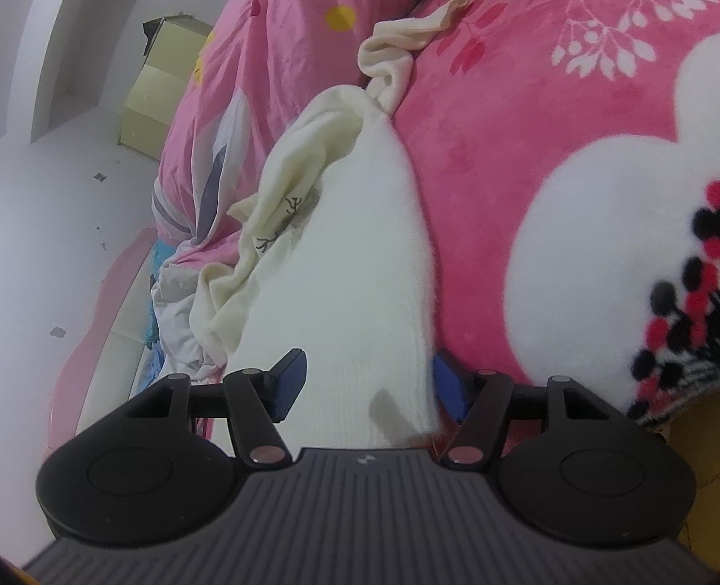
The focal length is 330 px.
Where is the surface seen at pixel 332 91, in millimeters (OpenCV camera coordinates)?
(-45, -256, 396)

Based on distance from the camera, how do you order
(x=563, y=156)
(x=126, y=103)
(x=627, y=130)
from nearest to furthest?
1. (x=627, y=130)
2. (x=563, y=156)
3. (x=126, y=103)

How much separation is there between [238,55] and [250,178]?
0.234 meters

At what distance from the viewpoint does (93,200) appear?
158.6 cm

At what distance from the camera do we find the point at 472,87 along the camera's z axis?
20.9 cm

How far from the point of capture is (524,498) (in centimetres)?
4.3

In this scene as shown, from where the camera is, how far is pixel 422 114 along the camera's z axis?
0.267m

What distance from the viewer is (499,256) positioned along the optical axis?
0.435 feet

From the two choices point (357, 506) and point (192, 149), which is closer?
point (357, 506)

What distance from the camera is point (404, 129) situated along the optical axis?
286mm

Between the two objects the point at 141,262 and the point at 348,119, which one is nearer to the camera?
the point at 348,119

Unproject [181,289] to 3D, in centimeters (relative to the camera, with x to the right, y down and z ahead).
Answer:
(-38.4, 1.4, 62.1)

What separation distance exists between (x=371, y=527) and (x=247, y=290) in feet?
1.614

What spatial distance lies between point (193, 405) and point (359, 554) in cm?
6.2

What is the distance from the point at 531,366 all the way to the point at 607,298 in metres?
0.036

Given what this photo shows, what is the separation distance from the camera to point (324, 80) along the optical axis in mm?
439

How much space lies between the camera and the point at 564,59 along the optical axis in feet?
0.422

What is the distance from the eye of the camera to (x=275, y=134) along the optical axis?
45.9 cm

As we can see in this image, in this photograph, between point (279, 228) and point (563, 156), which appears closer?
point (563, 156)

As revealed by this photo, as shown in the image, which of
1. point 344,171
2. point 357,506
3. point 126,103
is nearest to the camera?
point 357,506

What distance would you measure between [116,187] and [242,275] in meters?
2.058

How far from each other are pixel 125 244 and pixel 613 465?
6.938ft

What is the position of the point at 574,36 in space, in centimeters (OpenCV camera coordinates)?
(12.0, -14.2, 12.4)
